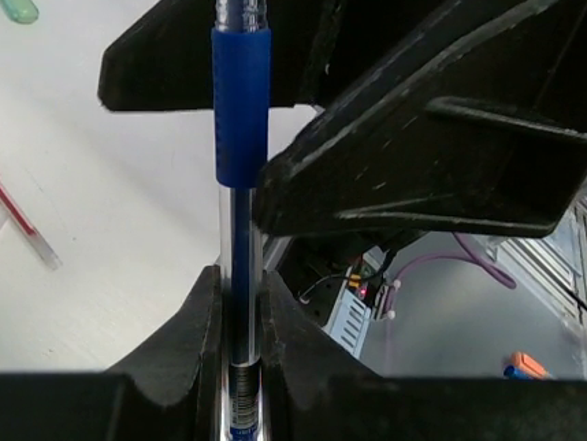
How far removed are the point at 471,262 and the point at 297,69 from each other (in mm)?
681

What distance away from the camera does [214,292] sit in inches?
4.77

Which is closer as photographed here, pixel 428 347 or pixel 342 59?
pixel 342 59

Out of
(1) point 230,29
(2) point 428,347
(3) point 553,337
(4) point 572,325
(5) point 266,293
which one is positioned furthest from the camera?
(4) point 572,325

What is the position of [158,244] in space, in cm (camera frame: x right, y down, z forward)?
(-11.7, 2.1, 45.4)

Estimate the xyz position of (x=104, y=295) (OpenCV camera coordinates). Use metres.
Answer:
(-0.144, 0.057, 0.398)

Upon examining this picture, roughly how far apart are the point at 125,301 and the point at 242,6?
0.357 m

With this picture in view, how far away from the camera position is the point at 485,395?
1.38 inches

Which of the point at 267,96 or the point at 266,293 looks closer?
the point at 267,96

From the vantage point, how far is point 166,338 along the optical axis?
3.64 inches

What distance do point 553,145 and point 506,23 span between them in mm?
43

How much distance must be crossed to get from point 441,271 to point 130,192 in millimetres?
430

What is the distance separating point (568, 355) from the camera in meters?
0.816

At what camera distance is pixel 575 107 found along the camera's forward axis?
12.1 centimetres

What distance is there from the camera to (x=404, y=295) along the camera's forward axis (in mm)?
637

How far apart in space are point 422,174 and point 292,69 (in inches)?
2.47

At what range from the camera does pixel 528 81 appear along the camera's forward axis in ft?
0.382

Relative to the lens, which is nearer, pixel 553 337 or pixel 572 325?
pixel 553 337

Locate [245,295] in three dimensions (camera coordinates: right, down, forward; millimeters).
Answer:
(-10, 16, 114)

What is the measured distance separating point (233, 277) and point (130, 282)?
0.330 m

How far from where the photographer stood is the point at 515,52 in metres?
0.105

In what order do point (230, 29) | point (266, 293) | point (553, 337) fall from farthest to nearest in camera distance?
point (553, 337), point (266, 293), point (230, 29)

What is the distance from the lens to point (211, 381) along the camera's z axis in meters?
0.090
